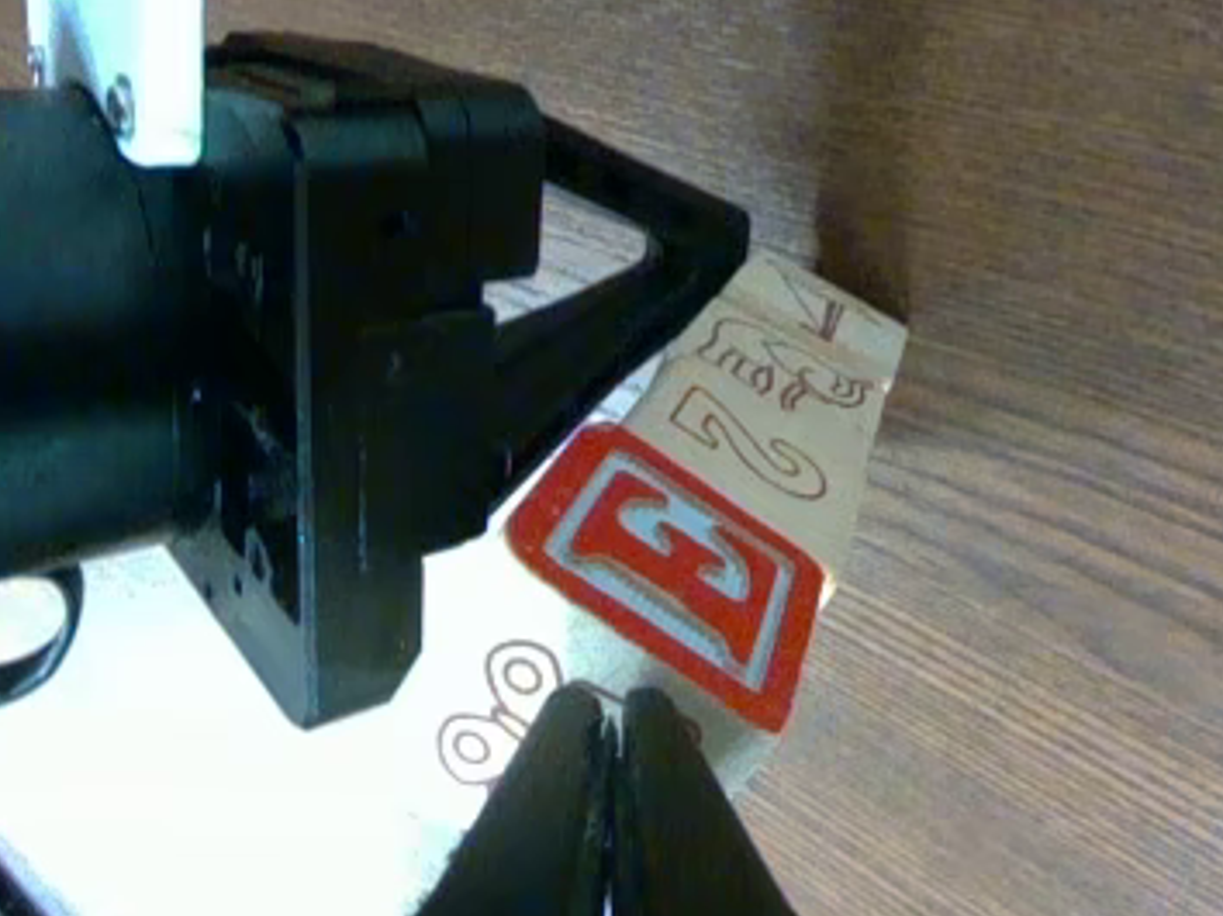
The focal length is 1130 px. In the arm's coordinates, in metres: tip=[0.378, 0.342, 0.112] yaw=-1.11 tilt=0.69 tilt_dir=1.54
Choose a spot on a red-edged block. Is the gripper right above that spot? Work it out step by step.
Red-edged block: pixel (627, 530)
Where the gripper would land: (746, 648)
Gap right in the image ≈ -0.017 m
Gap up in the image ≈ 0.008 m
Image right, in the arm's axes = (cos(yaw), sin(yaw)) = (cos(-1.11), sin(-1.11)) = (0.445, -0.896)
Image up, in the arm's axes = (-sin(yaw), cos(yaw)) = (0.896, 0.445)
Move = gap right × image right + gap up × image up = -0.017 × (0.445, -0.896) + 0.008 × (0.896, 0.445) = (0.000, 0.019) m
Target = tip + move = (0.378, 0.342) + (0.000, 0.019) = (0.378, 0.361) m
Distance to move = √(0.000² + 0.019²) = 0.019 m
Lined up (within 0.02 m)? 0.019 < 0.02, so yes
